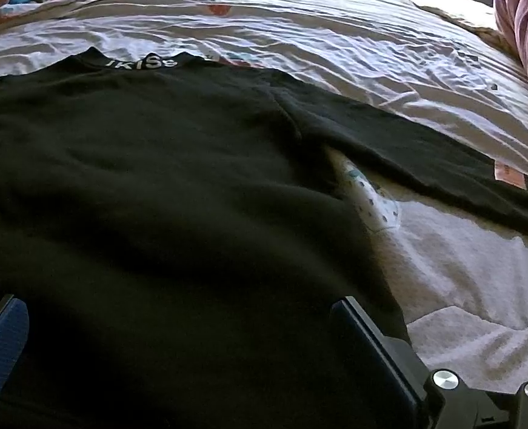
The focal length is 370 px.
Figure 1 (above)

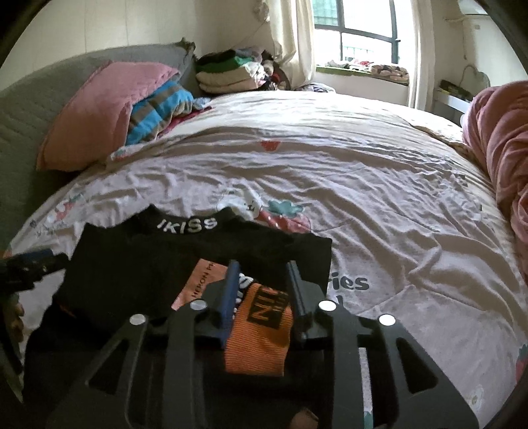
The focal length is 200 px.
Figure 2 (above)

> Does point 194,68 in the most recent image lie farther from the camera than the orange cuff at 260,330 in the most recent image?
yes
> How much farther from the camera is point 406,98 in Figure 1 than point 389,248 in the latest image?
22.1 centimetres
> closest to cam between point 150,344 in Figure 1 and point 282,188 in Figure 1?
point 150,344 in Figure 1
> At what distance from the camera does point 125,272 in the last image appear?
21.3 centimetres
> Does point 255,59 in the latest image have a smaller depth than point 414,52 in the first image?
no
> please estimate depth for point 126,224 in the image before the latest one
22.8 centimetres
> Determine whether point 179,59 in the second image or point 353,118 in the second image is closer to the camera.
point 353,118 in the second image
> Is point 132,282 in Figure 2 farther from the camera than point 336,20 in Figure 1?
no
